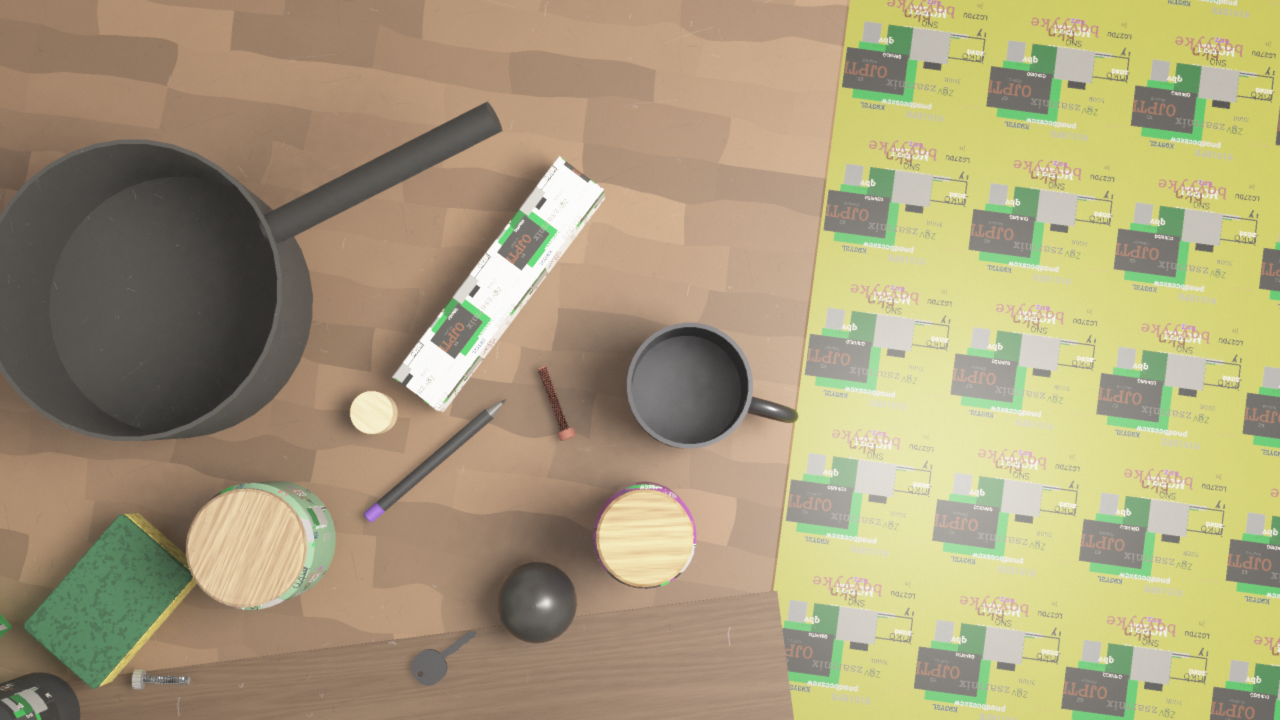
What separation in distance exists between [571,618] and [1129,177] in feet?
4.224

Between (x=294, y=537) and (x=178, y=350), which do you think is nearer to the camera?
(x=294, y=537)

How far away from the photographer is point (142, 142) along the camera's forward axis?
106.8 centimetres

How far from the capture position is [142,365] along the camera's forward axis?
3.843 ft

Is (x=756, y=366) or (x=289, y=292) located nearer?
(x=289, y=292)

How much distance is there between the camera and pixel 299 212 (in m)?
1.062

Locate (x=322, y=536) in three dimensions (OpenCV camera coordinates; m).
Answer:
(-0.219, 0.122, 1.116)

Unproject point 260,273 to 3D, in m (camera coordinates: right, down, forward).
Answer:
(-0.276, -0.063, 1.175)

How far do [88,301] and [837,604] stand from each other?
46.78 inches

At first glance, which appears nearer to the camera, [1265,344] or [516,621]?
[516,621]

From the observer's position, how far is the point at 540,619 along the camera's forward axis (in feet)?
3.638

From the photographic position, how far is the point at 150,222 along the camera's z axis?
46.35 inches

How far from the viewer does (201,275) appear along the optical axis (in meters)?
1.175

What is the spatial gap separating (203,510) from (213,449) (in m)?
0.111

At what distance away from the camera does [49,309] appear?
117.3 cm

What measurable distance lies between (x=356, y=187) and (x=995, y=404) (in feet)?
4.105

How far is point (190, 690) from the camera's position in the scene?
1161 mm
